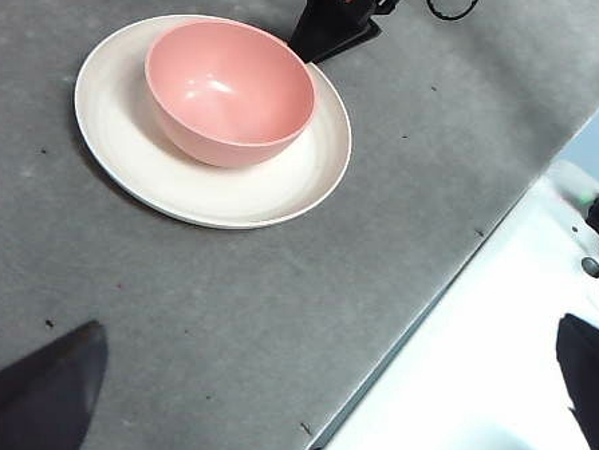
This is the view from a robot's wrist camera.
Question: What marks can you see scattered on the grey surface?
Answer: Small dark specks

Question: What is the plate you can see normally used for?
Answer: A plate is normally used for serving or holding food.

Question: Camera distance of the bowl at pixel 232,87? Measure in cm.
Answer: approx. 48.2 centimeters

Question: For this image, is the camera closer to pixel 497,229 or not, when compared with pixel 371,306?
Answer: no

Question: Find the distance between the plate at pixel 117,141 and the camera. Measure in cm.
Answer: approx. 42.7 centimeters

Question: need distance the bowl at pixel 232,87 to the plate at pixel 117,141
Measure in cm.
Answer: approx. 10.4 centimeters

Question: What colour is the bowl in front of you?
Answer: The bowl is pink.

